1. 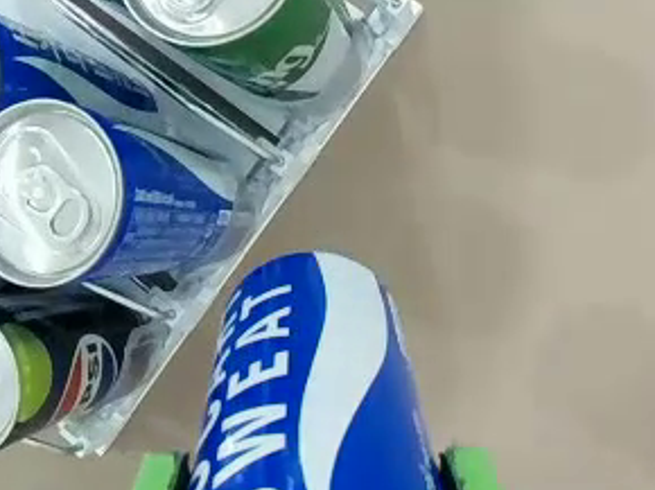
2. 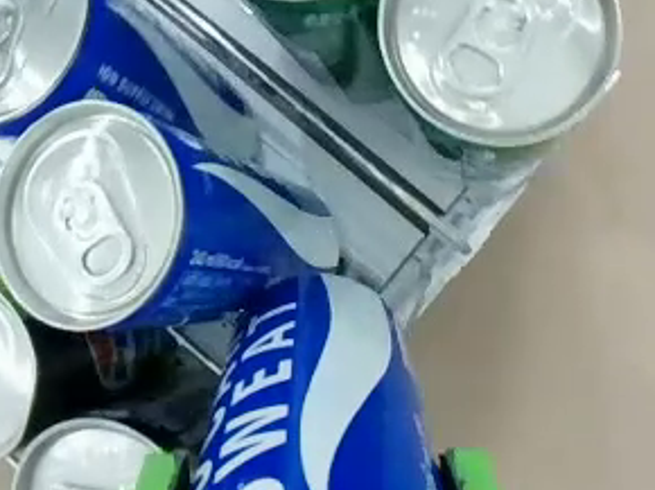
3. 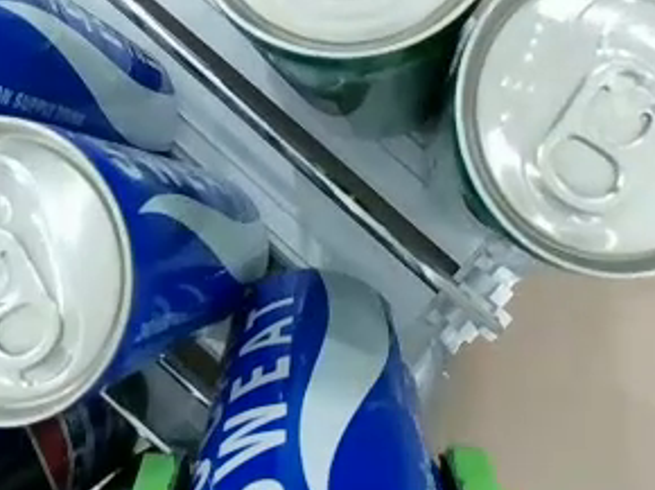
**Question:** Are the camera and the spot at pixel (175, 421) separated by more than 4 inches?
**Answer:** Yes

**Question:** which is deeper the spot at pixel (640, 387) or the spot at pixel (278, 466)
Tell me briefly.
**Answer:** The spot at pixel (640, 387), I'd say.

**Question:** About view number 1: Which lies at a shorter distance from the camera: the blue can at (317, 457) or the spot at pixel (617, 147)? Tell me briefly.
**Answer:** The blue can at (317, 457) is closer to the camera.

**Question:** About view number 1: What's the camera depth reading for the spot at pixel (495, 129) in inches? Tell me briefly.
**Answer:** Looks like 13.2 inches.

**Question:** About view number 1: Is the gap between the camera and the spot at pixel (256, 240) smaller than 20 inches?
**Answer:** Yes

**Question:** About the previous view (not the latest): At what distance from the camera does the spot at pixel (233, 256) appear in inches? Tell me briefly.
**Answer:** Depth: 7.9 inches.

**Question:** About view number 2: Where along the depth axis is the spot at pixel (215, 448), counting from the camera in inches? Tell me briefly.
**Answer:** About 5.4 inches from the camera.

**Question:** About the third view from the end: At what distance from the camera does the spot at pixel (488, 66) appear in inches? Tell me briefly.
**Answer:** About 13.2 inches.

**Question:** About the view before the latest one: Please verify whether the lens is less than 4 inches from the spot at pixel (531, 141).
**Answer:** No

